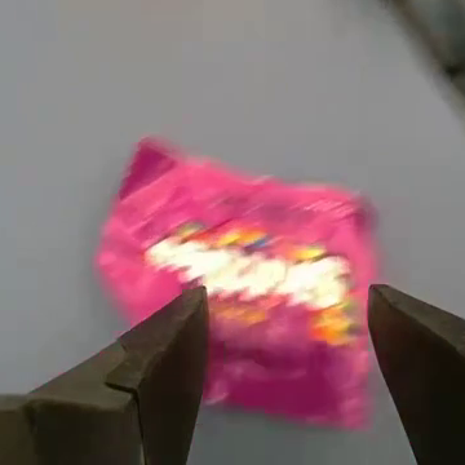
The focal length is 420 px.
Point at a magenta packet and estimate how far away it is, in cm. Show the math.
Pixel: (243, 296)
Edges: (213, 403), (271, 178)
Apparent span = sqrt((271 - 213)^2 + (403 - 178)^2) = 232 px
Actual span ≈ 7.1 cm
Distance from the camera = focal length * actual span / apparent span = 420 * 7.1 / 232 = 12.9 cm
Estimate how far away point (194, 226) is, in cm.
12.5
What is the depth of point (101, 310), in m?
0.119
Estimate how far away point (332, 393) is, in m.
0.114
